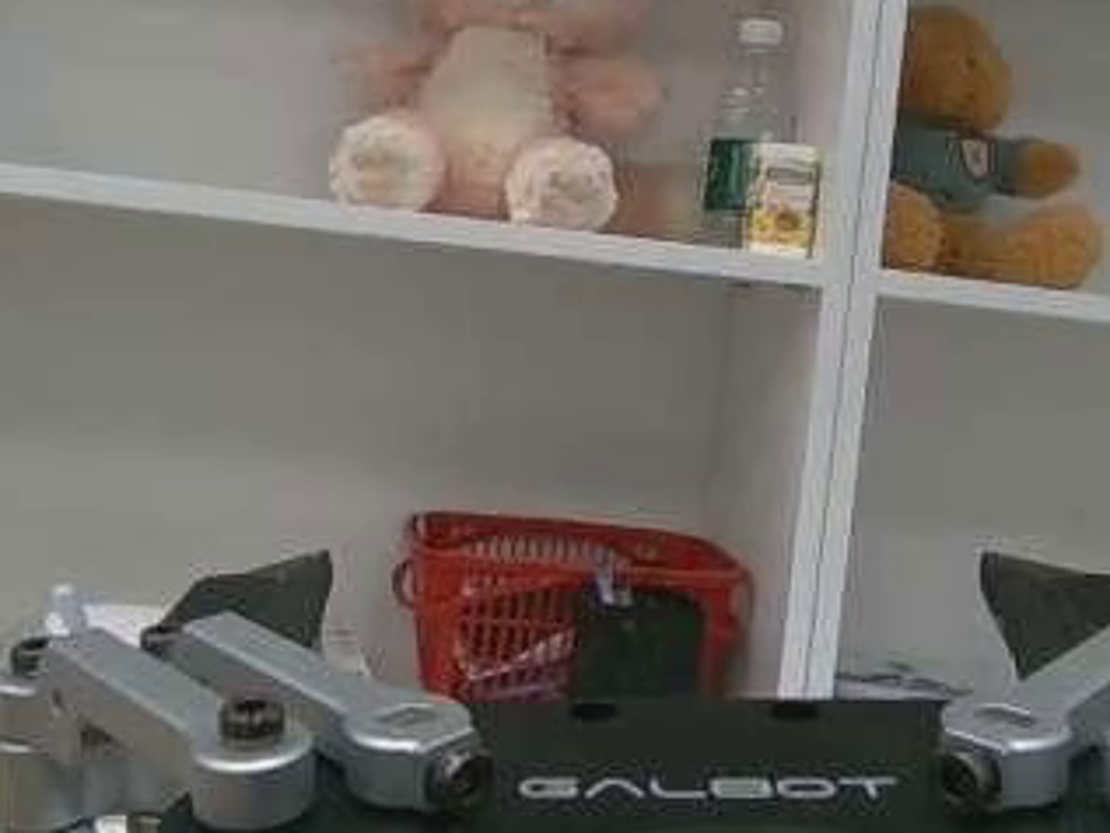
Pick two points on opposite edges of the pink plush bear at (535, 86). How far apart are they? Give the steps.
Physical size ~ 17.9 cm
Edges: (417, 38), (634, 126)
Size in the image = sqrt((634 - 417)**2 + (126 - 38)**2) = 234 px
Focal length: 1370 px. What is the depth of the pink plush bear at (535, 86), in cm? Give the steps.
Distance from the camera = focal length * physical size / size in the image = 1370 * 17.9 / 234 = 104.8 cm
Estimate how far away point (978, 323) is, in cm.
119.9
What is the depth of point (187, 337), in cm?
109.2
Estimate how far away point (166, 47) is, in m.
1.09
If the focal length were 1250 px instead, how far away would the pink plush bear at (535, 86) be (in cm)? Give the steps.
Distance from the camera = focal length * physical size / size in the image = 1250 * 17.9 / 234 = 95.6 cm
